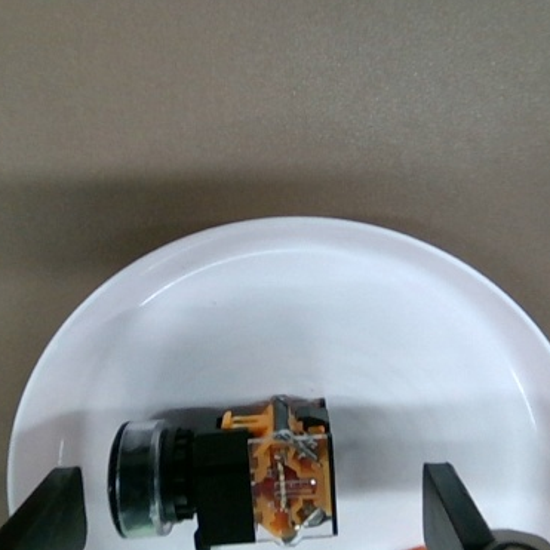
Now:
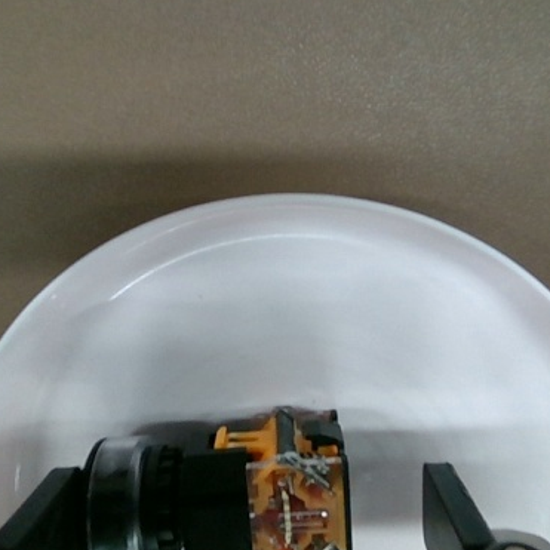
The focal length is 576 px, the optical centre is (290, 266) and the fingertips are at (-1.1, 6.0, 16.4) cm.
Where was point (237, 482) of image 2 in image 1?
[240, 455]
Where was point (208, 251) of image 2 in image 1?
[220, 265]
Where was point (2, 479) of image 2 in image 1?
[49, 454]
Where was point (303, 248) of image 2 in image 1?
[299, 261]
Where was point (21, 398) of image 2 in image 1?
[65, 389]
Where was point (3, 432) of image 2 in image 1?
[51, 416]
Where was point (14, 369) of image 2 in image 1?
[60, 365]
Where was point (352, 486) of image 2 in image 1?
[336, 459]
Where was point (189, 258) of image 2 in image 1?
[204, 271]
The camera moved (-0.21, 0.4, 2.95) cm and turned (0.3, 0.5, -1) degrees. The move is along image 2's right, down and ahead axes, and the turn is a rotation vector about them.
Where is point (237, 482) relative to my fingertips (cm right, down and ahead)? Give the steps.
Match in image 1: (240, 455)
Lens distortion: small
Corrected for the turn = (240, 455) rotated by (-0.3, -0.5, 1) degrees = (232, 458)
Shift in y = 458 - 482 = -24 px
Pixels from centre = 458 - 266 = 192 px
Depth = (focal length × move down - pixels from centre × move ahead) / shift = (576 × 0.4 - 192 × 2.95) / (-24) = (230.4 - 566.4) / (-24) = -336 / (-24) = 14.0 cm
Right of the camera = (x - centre x) × depth / focal length = (237 - 290) × 14.0 / 576 = -1.3 cm
Down from the camera = (y - centre y) × depth / focal length = (482 - 266) × 14.0 / 576 = 5.2 cm
Offset = (right, down, depth) - fingertips = (-1.3, 5.2, 14.0) - (-1.1, 6.0, 16.4) = (-0.2, -0.8, -2.4) cm
Would closing now pinch that exact spot? yes
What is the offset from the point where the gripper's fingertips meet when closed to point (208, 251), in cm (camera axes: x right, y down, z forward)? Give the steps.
Match in image 1: (220, 265)
Lens distortion: small
Corrected for the turn = (220, 265) rotated by (-0.3, -0.5, 1) degrees = (215, 267)
Shift in y = 267 - 251 = 16 px
Pixels from centre = 267 - 266 = 1 px
Depth = (focal length × move down - pixels from centre × move ahead) / shift = (576 × 0.4 - 1 × 2.95) / 16 = (230.4 - 2.95) / 16 = 227.45 / 16 = 14.2 cm
Right of the camera = (x - centre x) × depth / focal length = (208 - 290) × 14.2 / 576 = -2.0 cm
Down from the camera = (y - centre y) × depth / focal length = (251 - 266) × 14.2 / 576 = -0.4 cm
Offset = (right, down, depth) - fingertips = (-2.0, -0.4, 14.2) - (-1.1, 6.0, 16.4) = (-0.9, -6.4, -2.2) cm
Would closing now pinch that exact spot? no
